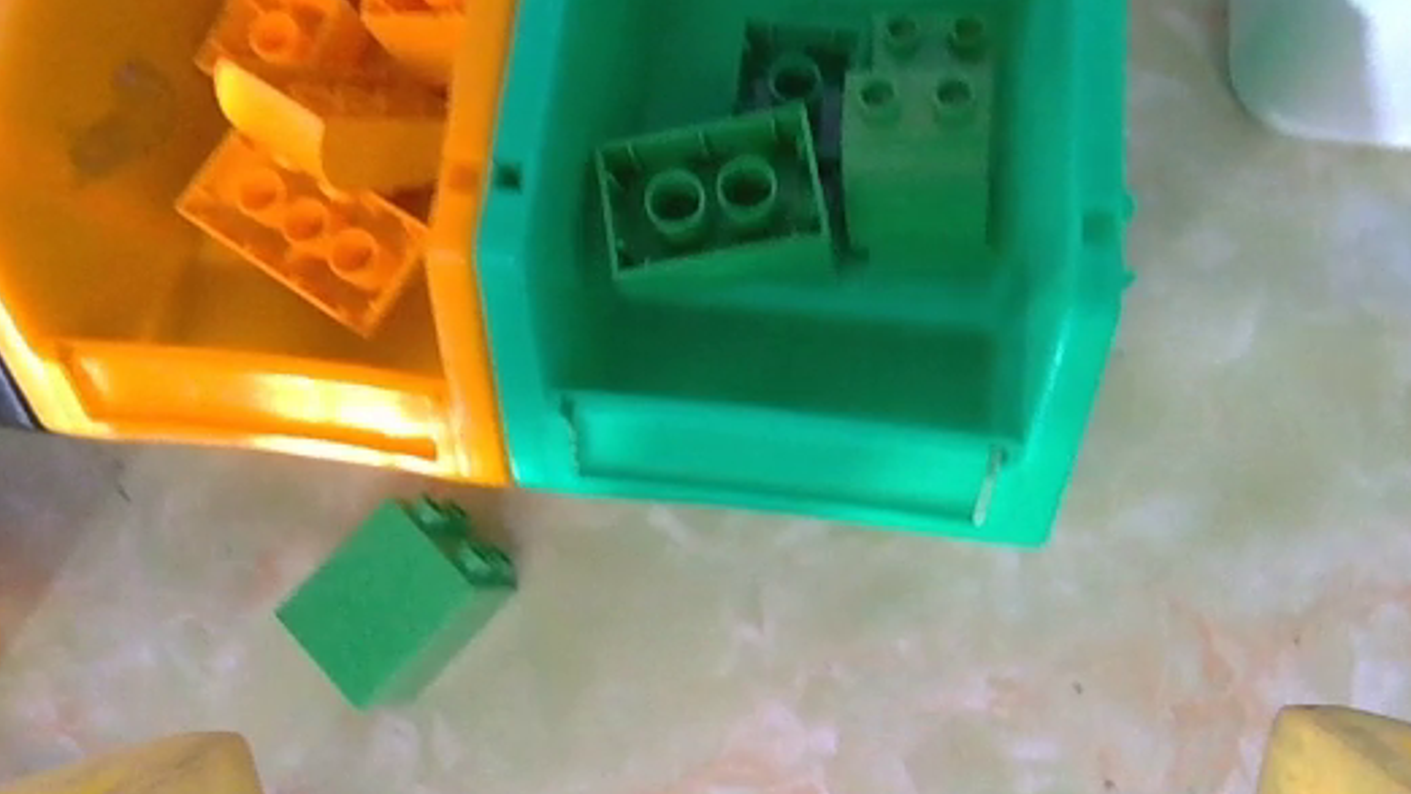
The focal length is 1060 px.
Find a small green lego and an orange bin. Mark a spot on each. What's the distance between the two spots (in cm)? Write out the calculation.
Small green lego: pixel (394, 597), depth ≈ 24.1 cm
Orange bin: pixel (245, 402), depth ≈ 24.4 cm
Difference across the image ≈ 5.7 cm
Depth difference = 24.4 − 24.1 = 0.3 cm
Total distance = √(difference across the image² + depth difference²) = √(5.7² + 0.3²) = 5.7 cm
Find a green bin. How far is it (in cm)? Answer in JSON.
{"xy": [786, 451], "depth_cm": 22.5}
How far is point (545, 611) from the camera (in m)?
0.268
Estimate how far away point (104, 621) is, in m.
0.281
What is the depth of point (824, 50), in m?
0.264
